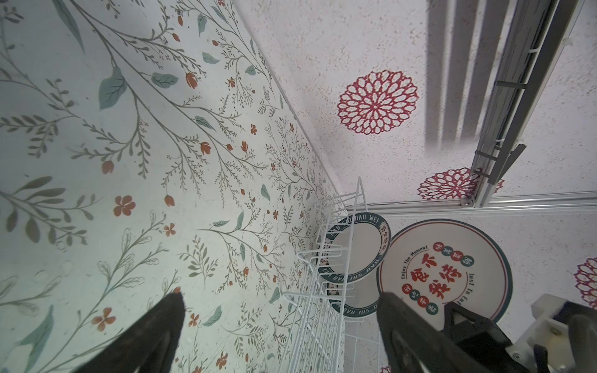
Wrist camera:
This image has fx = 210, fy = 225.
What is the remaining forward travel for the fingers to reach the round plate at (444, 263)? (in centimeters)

About 19.5cm.

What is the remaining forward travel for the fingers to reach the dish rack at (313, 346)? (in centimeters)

About 18.2cm.

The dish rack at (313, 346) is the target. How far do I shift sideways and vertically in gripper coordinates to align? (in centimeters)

Right 7.1cm, down 38.2cm.

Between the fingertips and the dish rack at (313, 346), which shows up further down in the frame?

The dish rack at (313, 346).

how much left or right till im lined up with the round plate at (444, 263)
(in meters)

Right 0.281m.

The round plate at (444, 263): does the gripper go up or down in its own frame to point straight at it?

Down.

